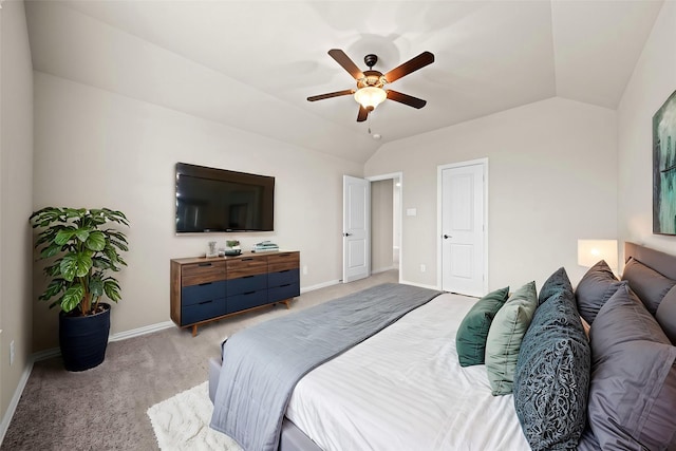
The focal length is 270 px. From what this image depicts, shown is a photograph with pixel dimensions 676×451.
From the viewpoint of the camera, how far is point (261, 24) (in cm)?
218

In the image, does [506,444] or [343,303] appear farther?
[343,303]

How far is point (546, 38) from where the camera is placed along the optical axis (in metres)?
2.25

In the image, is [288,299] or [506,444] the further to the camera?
[288,299]

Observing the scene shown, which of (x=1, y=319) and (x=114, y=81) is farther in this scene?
(x=114, y=81)

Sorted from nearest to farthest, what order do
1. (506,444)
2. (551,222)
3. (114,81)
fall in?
(506,444)
(114,81)
(551,222)

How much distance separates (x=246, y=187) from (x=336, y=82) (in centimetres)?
183

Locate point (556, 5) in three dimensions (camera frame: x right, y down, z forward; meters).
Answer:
(1.52, -1.53, 1.88)

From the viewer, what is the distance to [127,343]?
8.75 ft

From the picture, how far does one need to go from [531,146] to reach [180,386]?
476 cm

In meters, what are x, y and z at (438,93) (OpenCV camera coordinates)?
(1.24, -1.62, 3.31)

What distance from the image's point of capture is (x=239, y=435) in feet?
4.40

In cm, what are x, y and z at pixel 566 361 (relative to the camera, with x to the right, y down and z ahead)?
(68, 40, 80)

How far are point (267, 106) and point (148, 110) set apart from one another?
52.2 inches

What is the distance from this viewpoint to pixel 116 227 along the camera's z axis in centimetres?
278

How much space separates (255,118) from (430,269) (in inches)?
145

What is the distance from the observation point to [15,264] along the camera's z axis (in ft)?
6.05

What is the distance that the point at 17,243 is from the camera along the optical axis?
189cm

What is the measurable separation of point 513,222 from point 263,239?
3.64 meters

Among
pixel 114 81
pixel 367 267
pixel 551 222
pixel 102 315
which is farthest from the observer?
pixel 367 267

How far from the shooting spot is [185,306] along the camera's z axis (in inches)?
110

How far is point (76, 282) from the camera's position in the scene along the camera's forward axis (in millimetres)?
2221

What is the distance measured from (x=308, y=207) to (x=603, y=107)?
4081mm
